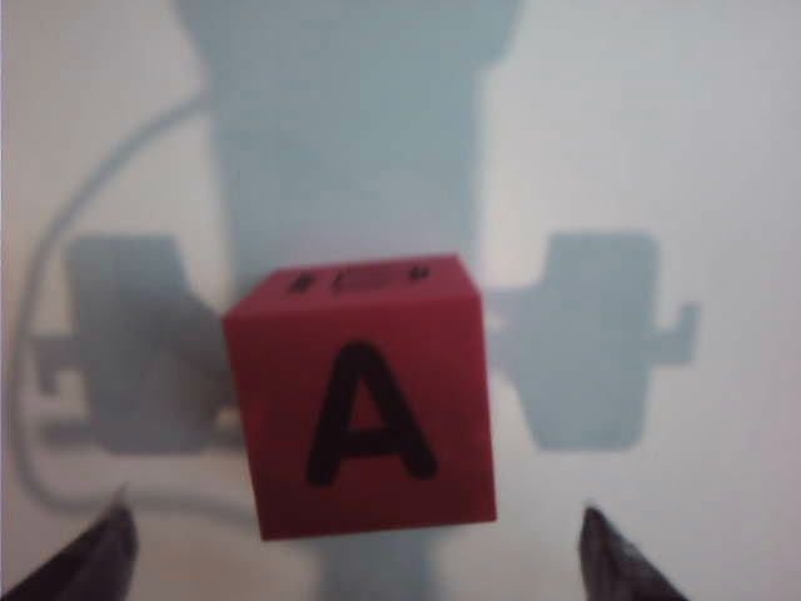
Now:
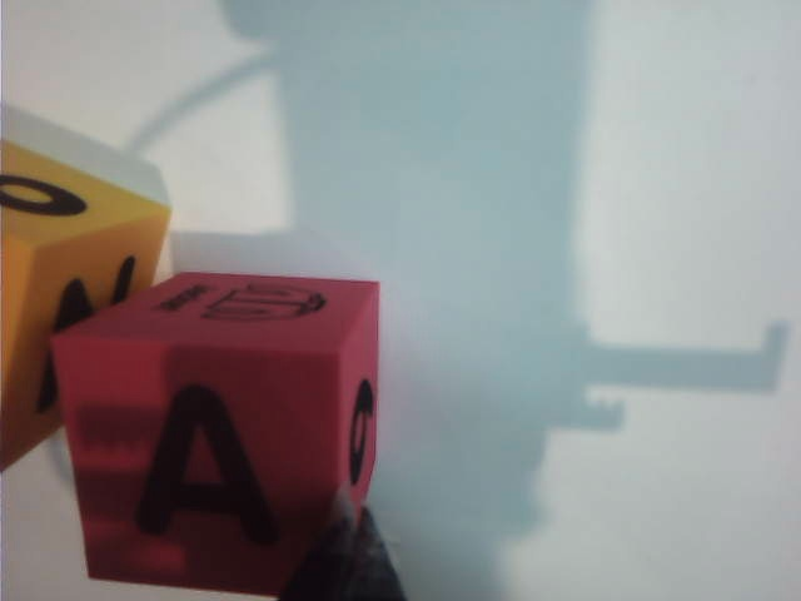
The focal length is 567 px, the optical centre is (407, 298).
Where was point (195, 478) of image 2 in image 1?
moved
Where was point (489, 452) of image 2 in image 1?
hidden
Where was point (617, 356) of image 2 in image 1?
hidden
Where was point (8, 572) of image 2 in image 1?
out of view
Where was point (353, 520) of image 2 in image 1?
on the gripper
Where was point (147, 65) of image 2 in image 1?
out of view
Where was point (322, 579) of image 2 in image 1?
on the gripper
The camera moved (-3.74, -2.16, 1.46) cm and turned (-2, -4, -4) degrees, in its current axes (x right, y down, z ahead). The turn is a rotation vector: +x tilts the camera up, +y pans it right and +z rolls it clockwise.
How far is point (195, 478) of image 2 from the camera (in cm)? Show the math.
Same point in image 1: it moved, so can't triangulate
Depth by eye ~ 10.3 cm
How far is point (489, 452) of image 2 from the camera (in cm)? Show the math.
Same point in image 1: hidden, so can't triangulate
Depth by eye ~ 15.5 cm
